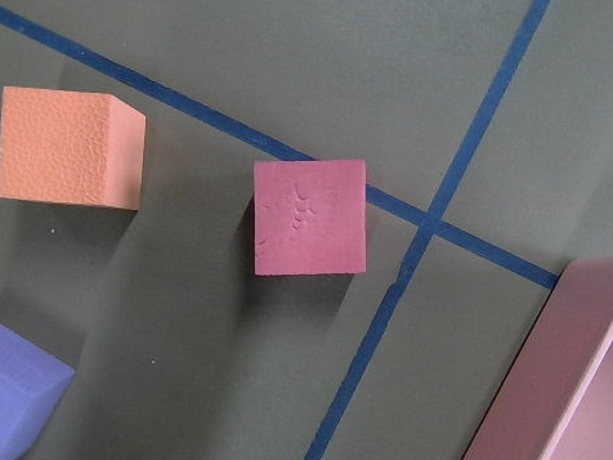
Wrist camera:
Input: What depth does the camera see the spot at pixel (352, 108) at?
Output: 14.8 in
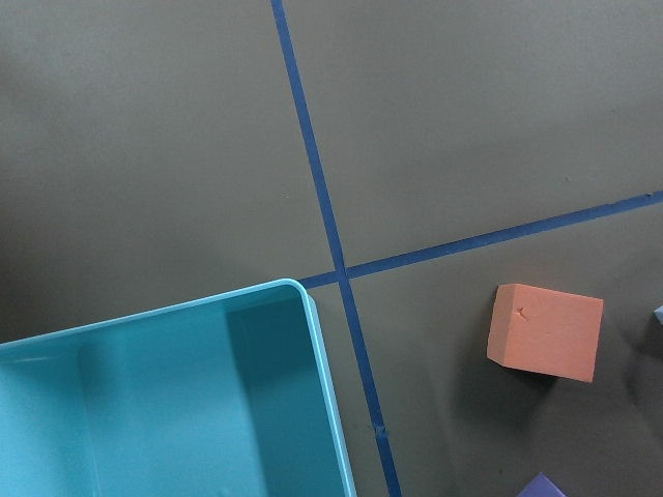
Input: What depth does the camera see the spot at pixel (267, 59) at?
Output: 17.5 in
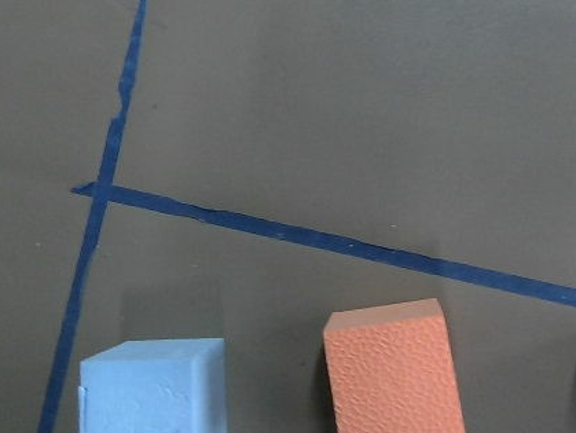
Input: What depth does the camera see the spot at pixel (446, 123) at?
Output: 14.1 in
